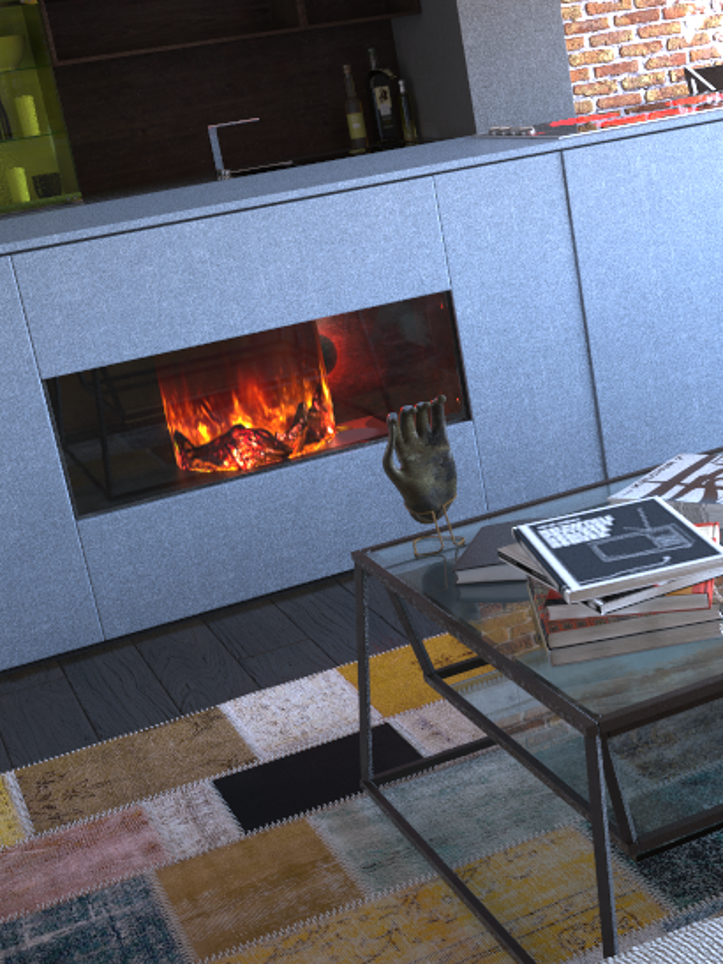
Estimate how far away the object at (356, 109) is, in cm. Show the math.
Edges: (349, 65), (360, 154)
True size ≈ 35.2 cm
Size in the image = sqrt((360 - 349)^2 + (154 - 65)^2) = 90 px
Focal length ≈ 1560 px
Distance = focal length * true size / size in the image = 1560 * 35.2 / 90 = 610.1 cm
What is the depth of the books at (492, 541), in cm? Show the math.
Edges: (457, 583), (545, 576)
True size ≈ 12.2 cm
Size in the image = sqrt((545 - 457)^2 + (583 - 576)^2) = 88 px
Distance = focal length * true size / size in the image = 1560 * 12.2 / 88 = 216.3 cm
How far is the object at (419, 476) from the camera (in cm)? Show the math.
Edges: (409, 405), (434, 554)
True size ≈ 21.4 cm
Size in the image = sqrt((434 - 409)^2 + (554 - 405)^2) = 151 px
Distance = focal length * true size / size in the image = 1560 * 21.4 / 151 = 221.1 cm
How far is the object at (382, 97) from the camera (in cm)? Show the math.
Edges: (371, 46), (389, 149)
True size ≈ 41.1 cm
Size in the image = sqrt((389 - 371)^2 + (149 - 46)^2) = 105 px
Distance = focal length * true size / size in the image = 1560 * 41.1 / 105 = 610.6 cm
